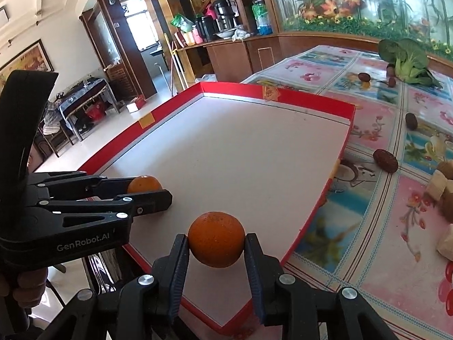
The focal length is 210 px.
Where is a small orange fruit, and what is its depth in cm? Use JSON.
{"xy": [145, 183], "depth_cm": 17.8}
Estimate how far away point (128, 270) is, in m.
0.15
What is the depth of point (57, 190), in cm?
14.0
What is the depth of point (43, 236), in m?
0.07
